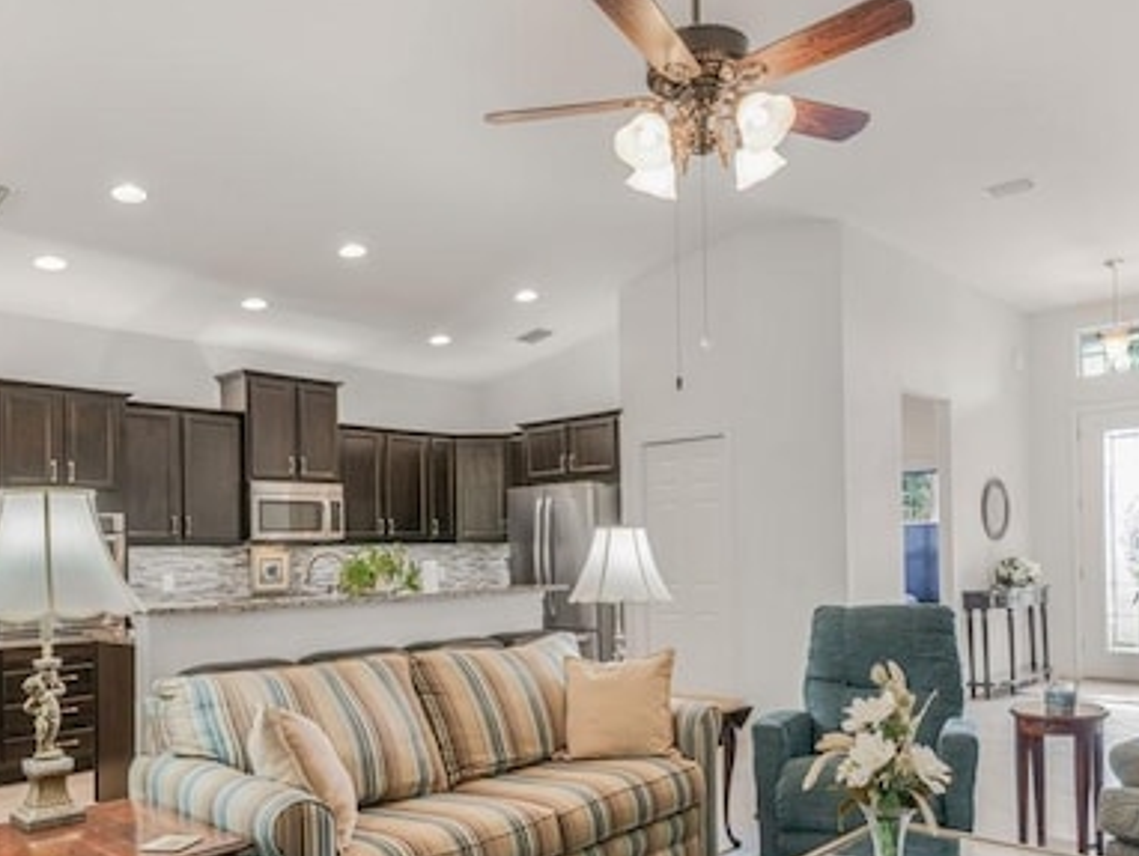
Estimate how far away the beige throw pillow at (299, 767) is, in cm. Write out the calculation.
Edge pixels: (252, 719), (358, 814)
Actual span ≈ 37.8 cm
Span in pixels = √((358 − 252)² + (814 − 719)²) = 142 px
Focal length ≈ 950 px
Depth = focal length × actual span / span in pixels = 950 × 37.8 / 142 = 252.9 cm
